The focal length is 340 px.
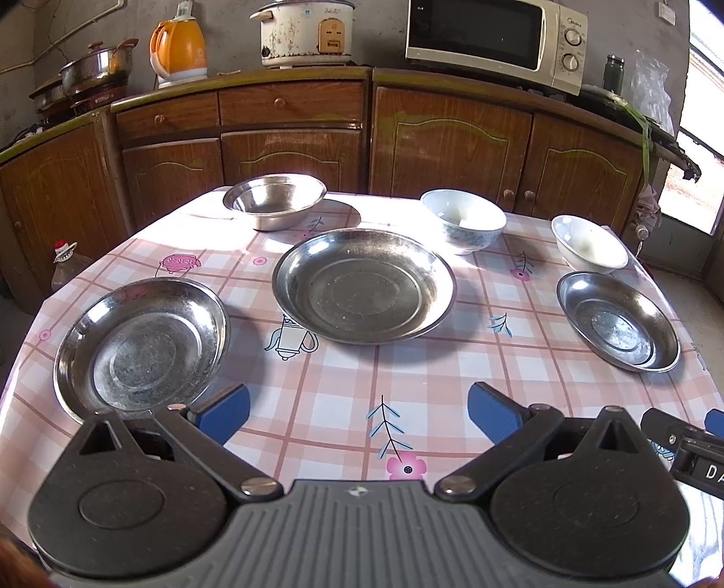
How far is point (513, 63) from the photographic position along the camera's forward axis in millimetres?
598

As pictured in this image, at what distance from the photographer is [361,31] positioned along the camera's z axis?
88.7 centimetres

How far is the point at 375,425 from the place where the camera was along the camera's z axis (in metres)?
0.279

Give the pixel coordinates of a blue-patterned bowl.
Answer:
(464, 221)

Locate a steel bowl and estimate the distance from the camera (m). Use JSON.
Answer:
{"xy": [273, 201], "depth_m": 0.555}

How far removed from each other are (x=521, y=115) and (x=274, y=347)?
2.408 feet

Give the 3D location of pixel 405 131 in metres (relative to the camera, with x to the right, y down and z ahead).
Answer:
(0.104, -0.412, 0.702)

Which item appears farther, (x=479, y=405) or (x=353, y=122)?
(x=353, y=122)

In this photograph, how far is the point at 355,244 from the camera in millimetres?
468

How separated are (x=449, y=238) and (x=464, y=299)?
0.294 ft

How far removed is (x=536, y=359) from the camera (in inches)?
13.25

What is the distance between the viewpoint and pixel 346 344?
348 millimetres

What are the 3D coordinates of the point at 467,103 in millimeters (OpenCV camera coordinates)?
(243, -468, 636)

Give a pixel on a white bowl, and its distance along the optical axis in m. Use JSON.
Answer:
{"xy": [588, 244], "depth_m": 0.509}

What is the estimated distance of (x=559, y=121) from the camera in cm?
61.3

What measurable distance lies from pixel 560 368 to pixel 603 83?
1025mm

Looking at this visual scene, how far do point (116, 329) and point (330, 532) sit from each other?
15.73 inches

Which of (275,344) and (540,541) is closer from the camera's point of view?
(540,541)

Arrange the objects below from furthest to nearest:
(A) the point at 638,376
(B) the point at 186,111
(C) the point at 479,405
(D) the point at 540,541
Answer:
(B) the point at 186,111, (A) the point at 638,376, (C) the point at 479,405, (D) the point at 540,541

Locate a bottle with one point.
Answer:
[68, 262]

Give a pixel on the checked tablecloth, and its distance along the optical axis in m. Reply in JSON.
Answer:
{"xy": [344, 385], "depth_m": 0.311}

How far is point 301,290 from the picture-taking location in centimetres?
40.2
